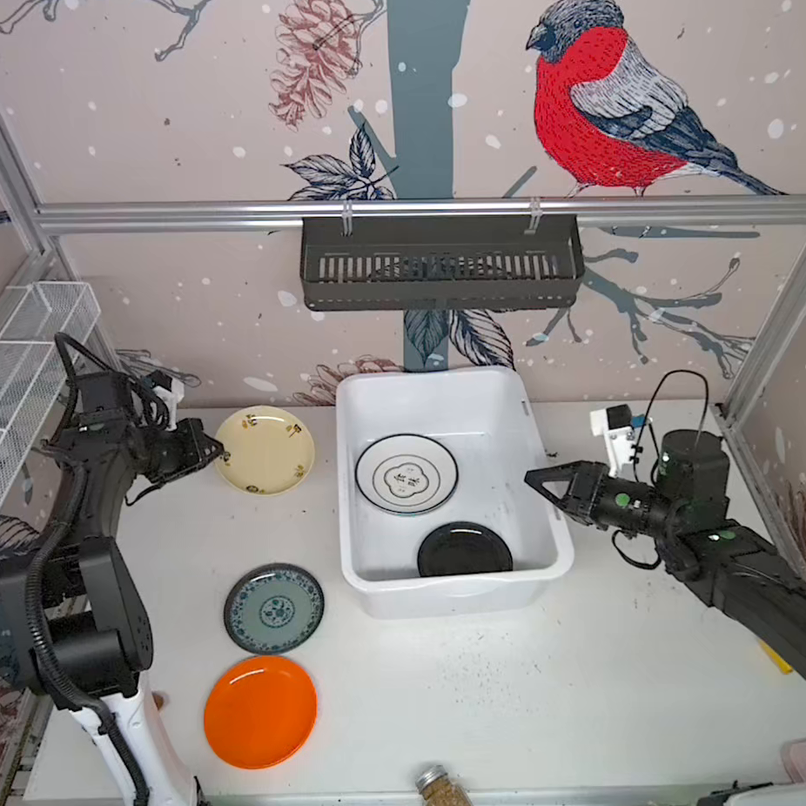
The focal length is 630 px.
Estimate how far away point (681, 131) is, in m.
0.88
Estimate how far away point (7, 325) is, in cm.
85.3
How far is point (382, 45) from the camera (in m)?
0.81
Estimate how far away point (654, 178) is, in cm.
93.9
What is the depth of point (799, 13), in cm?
77.4
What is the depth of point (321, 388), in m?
1.24
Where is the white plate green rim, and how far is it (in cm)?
(399, 474), 111.8 cm
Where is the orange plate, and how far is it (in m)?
(262, 708), 0.868 m
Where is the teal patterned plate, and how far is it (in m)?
(274, 607), 0.970 m
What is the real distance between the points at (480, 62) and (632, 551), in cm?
65.6
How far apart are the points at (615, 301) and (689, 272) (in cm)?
12.2
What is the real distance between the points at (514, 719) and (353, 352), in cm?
68.7
